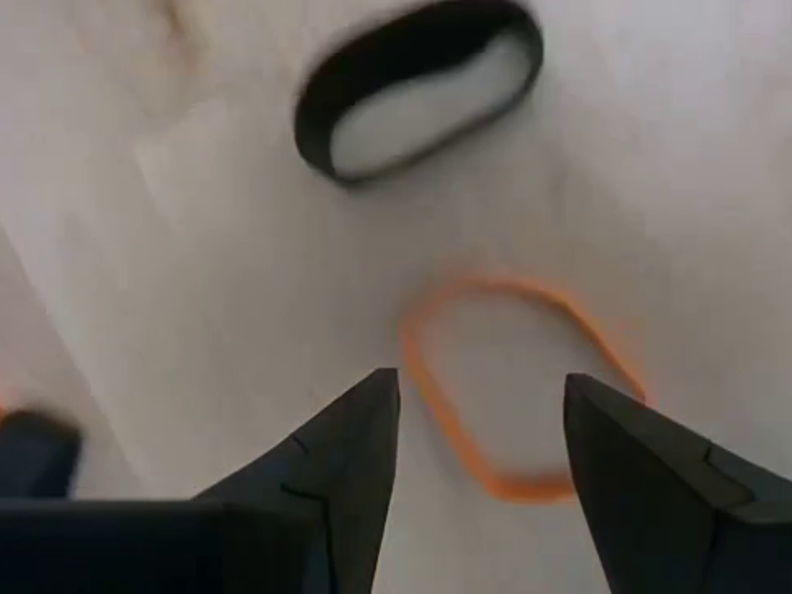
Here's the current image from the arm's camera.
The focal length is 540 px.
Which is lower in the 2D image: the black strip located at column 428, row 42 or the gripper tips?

In the 2D image, the gripper tips appear lower than the black strip located at column 428, row 42.

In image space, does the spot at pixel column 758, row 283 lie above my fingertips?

Yes.

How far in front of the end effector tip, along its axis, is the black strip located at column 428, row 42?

Still 2.4 centimetres.

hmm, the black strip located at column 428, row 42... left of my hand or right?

From what I can see, left.

